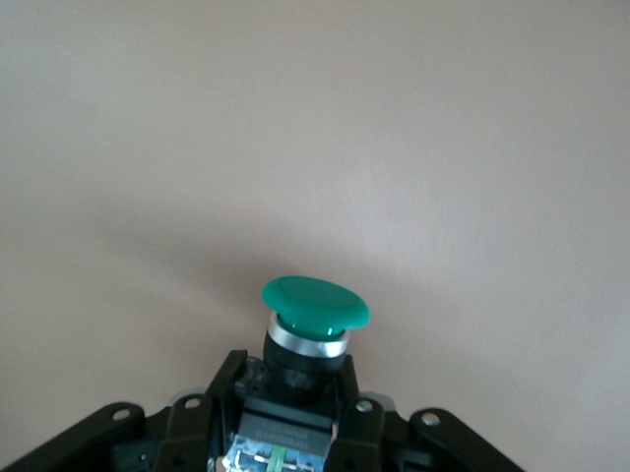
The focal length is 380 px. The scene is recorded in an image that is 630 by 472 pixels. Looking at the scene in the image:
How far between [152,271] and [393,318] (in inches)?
6.97

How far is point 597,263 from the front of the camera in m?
0.264

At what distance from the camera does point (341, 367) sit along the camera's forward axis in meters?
0.139

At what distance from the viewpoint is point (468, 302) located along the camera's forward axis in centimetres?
26.7

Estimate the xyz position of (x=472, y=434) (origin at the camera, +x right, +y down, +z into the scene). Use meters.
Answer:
(0.042, 0.054, 0.103)

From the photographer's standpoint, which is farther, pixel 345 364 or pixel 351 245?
pixel 351 245

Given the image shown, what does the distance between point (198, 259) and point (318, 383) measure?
16.7 cm

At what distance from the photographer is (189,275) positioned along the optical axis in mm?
275

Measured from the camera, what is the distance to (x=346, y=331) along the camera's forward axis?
5.68 inches

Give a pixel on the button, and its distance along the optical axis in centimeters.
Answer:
(316, 304), 13.9 centimeters

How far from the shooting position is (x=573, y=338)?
0.867ft

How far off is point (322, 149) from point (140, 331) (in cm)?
18.7

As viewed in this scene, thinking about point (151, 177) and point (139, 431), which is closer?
point (139, 431)

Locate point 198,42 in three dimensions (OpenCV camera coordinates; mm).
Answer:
(-87, -142, 275)

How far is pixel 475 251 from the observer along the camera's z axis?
0.267 meters

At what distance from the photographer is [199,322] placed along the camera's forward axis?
27.5 centimetres

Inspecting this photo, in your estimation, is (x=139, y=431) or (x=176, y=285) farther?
(x=176, y=285)

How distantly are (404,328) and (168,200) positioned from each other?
0.632 feet
